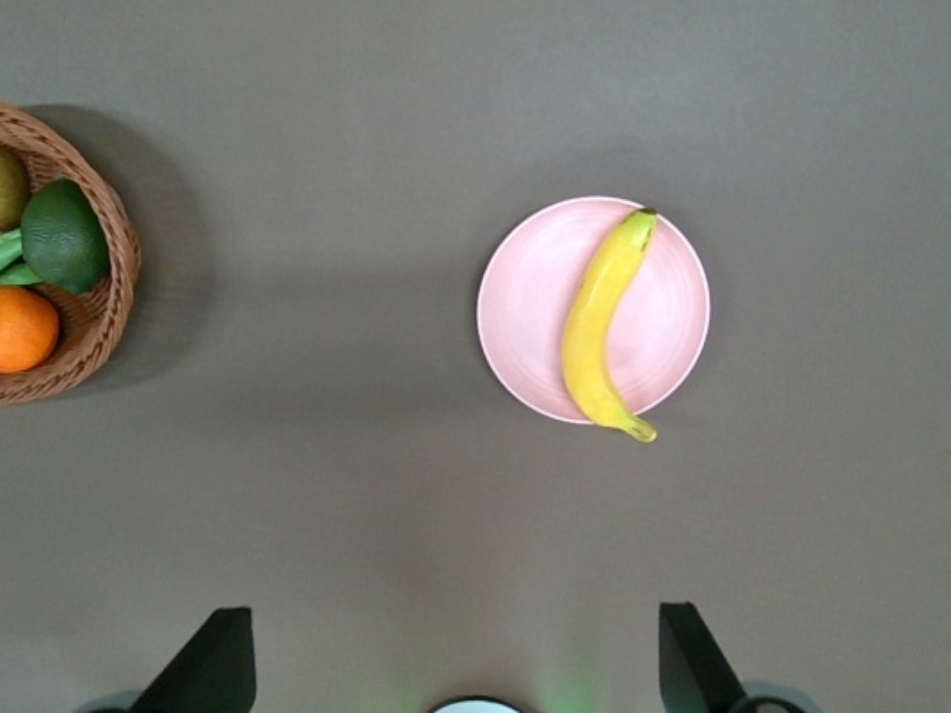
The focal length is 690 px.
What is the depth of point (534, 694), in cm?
73.6
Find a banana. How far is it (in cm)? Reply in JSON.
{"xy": [623, 251], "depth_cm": 56.1}
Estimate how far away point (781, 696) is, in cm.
72.7
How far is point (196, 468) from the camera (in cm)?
67.4
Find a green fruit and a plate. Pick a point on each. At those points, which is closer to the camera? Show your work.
Green fruit: pixel (61, 233), depth ≈ 53.3 cm
Plate: pixel (530, 281), depth ≈ 60.2 cm
Comparison: 53.3 < 60.2
Answer: green fruit
